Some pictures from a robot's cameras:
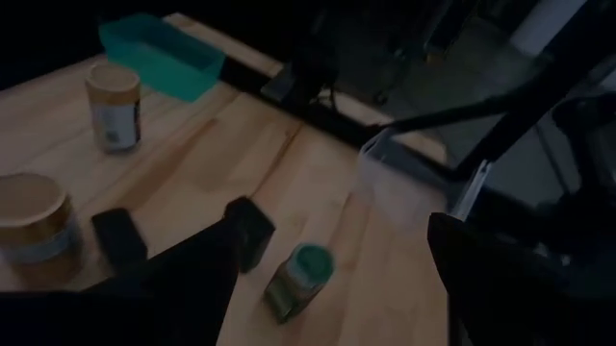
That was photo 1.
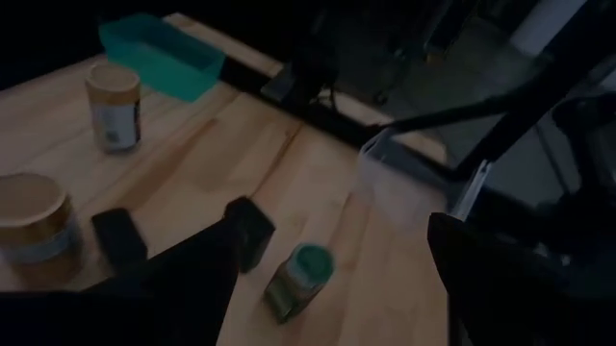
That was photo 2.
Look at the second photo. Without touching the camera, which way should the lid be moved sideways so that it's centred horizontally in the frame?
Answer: Right.
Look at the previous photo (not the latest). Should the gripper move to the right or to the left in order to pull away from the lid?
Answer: Right.
